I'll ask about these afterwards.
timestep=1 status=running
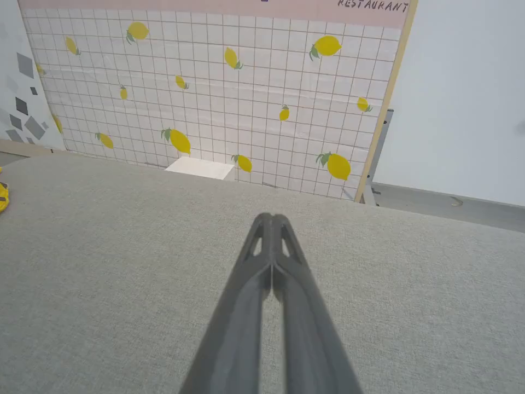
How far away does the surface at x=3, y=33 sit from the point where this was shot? 95.0 cm
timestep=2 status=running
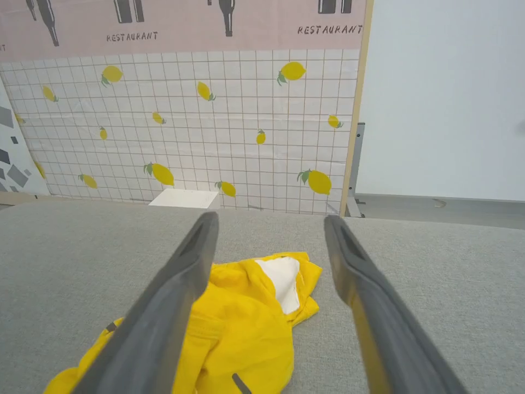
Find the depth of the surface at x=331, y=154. 88.7 cm
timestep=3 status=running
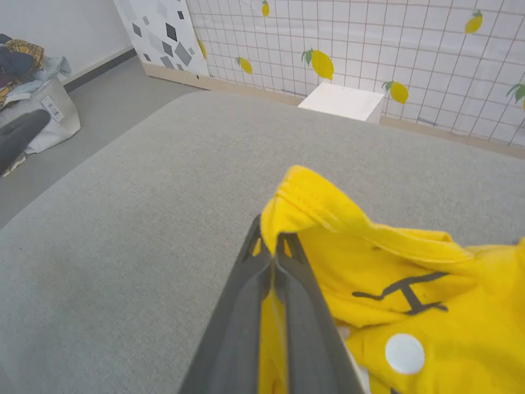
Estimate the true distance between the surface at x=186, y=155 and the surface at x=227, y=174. 9.0 cm
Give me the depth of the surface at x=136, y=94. 147.4 cm
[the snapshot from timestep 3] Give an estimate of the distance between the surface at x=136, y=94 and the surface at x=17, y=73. 52.9 cm
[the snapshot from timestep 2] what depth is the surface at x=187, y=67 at 83.6 cm
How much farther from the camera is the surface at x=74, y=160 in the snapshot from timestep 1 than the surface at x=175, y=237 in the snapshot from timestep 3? 22.0 cm
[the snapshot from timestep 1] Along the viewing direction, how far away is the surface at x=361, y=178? 92.0 cm
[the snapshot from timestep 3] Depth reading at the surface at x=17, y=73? 103.5 cm
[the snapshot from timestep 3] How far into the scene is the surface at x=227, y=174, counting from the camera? 35.9 cm
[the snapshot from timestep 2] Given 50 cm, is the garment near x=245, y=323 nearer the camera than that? yep
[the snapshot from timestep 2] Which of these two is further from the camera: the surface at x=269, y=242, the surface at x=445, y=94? the surface at x=445, y=94
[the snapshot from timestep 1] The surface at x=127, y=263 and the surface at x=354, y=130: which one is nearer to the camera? the surface at x=127, y=263
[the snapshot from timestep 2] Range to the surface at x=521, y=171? 99.2 cm
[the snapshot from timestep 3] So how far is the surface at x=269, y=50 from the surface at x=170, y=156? 75.0 cm
